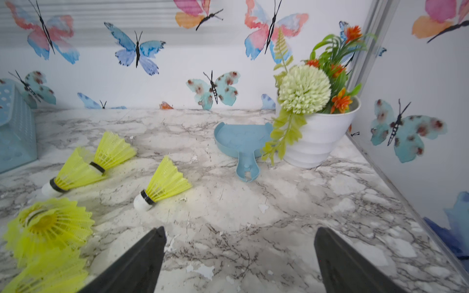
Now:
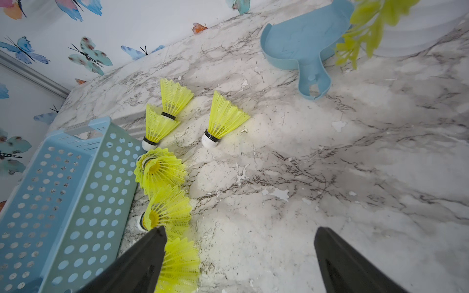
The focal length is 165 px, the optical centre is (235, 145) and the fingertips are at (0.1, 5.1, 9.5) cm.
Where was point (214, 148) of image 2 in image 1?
[145, 213]
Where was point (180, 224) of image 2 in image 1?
out of view
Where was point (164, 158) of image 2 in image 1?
[66, 210]
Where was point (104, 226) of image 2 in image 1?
out of view
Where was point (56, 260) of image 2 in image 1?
out of view
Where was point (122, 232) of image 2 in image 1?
out of view
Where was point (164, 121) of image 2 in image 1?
[87, 170]
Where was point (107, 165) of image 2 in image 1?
out of view
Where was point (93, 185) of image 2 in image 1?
out of view
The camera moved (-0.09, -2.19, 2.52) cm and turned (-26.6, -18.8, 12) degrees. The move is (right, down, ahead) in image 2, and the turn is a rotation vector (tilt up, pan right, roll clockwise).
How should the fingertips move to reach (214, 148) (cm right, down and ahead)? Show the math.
Same point in image 1: (145, 213)
Lens distortion: small, but non-square pixels can throw off triangulation
Depth ~ 26.6 cm
Right of the camera = (x - centre x) * depth / focal length = (214 - 235) * 26.6 / 165 = -3.4 cm
Down from the camera = (y - centre y) * depth / focal length = (148 - 145) * 26.6 / 165 = 0.5 cm
Offset = (right, down, depth) - fingertips = (-3.4, 0.5, 26.6) - (0.1, 5.1, 9.5) = (-3.5, -4.6, 17.1) cm
Would the fingertips close on that exact spot? no
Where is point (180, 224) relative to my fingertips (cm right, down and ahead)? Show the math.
Same point in image 1: out of view, so can't triangulate
Depth ~ 22.6 cm
Right of the camera ~ -7.6 cm
Down from the camera ~ 10.1 cm
Offset = (right, down, depth) - fingertips = (-7.6, 10.1, 22.6) - (0.1, 5.1, 9.5) = (-7.7, 5.0, 13.1) cm
Would the fingertips close on that exact spot? no
